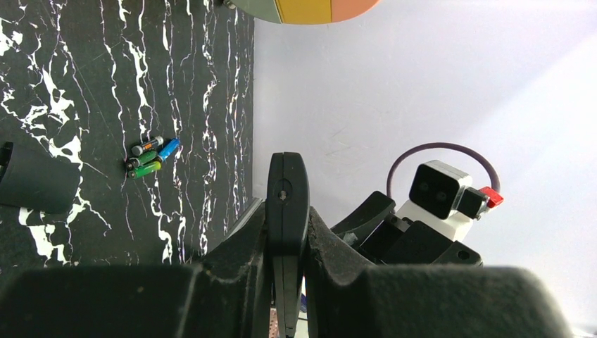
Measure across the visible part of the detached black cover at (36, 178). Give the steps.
True span ≈ 3.8 cm
Edges: (31, 208), (42, 153)
Span in pixels = √((42 − 31)² + (208 − 153)²) = 56 px
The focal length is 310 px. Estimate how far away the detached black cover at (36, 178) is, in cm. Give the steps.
Distance = focal length × true span ÷ span in pixels = 310 × 3.8 ÷ 56 = 21.0 cm
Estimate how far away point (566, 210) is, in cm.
69.5
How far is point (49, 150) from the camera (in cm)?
22.0
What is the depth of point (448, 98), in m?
0.677
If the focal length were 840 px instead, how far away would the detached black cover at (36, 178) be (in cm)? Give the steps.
Distance = focal length × true span ÷ span in pixels = 840 × 3.8 ÷ 56 = 57.0 cm
